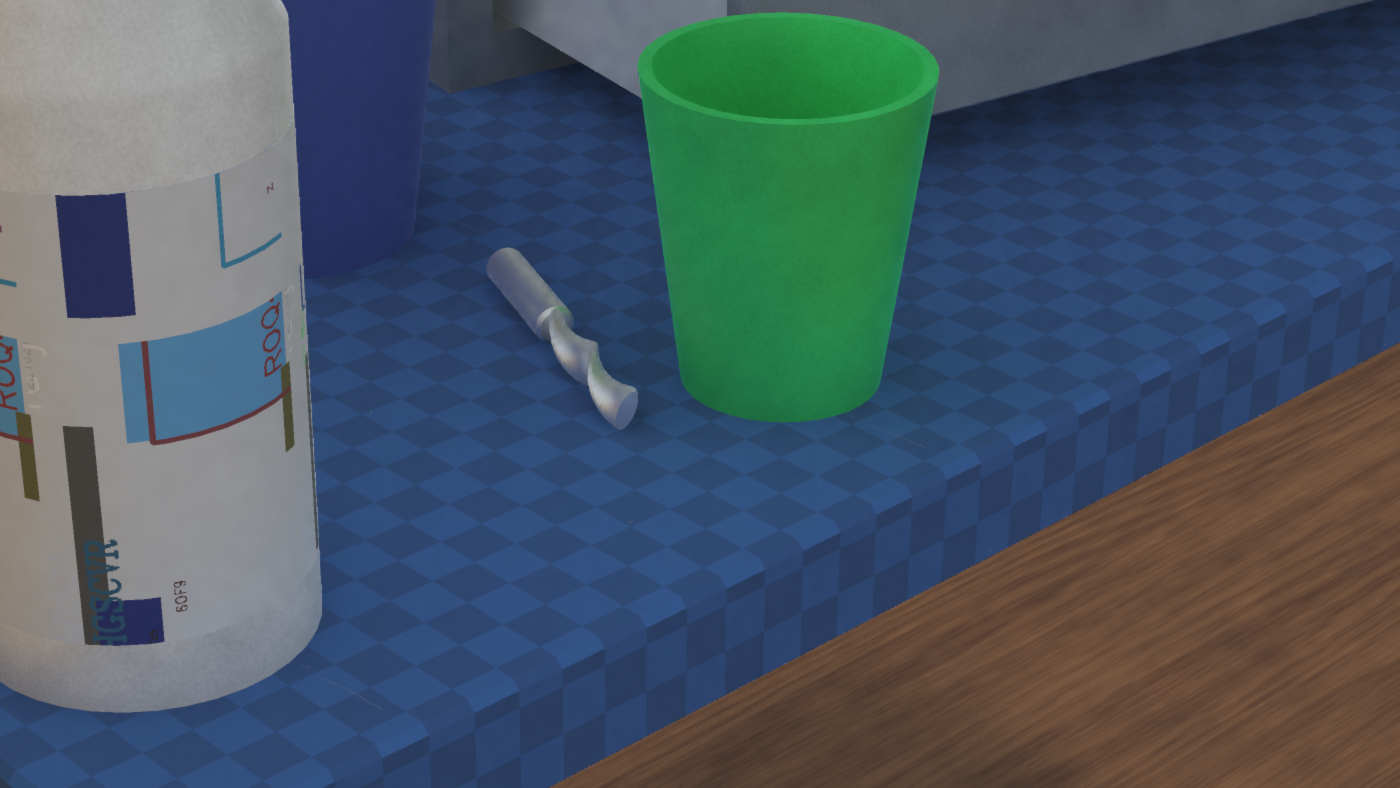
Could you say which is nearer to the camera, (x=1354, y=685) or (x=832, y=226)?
(x=832, y=226)

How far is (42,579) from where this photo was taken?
552 mm

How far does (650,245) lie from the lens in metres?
0.75

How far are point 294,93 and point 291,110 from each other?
160 mm

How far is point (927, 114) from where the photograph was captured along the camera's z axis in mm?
646

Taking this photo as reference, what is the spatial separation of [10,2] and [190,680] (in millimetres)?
135

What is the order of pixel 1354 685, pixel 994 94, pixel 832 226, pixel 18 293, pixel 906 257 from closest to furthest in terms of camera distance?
pixel 18 293, pixel 832 226, pixel 906 257, pixel 994 94, pixel 1354 685

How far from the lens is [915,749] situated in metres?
1.69

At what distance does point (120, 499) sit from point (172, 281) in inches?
1.73

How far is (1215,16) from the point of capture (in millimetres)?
829

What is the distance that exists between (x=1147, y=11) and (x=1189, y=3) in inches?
0.61

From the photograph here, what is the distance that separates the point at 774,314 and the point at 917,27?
0.15 metres

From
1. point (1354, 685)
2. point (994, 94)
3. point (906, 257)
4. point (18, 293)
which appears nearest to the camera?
point (18, 293)

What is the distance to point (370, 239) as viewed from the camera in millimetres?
734

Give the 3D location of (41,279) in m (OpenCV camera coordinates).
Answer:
(-0.115, -0.020, 0.522)

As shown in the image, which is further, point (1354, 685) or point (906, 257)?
point (1354, 685)

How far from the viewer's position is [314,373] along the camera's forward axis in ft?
2.25

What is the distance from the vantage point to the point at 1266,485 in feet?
6.44

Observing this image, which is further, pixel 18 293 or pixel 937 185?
pixel 937 185

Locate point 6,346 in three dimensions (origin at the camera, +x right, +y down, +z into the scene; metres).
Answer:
(-0.123, -0.008, 0.531)

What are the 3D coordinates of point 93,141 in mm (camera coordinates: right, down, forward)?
(-104, -43, 509)

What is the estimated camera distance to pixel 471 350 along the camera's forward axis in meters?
0.70

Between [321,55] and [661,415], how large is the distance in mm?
119
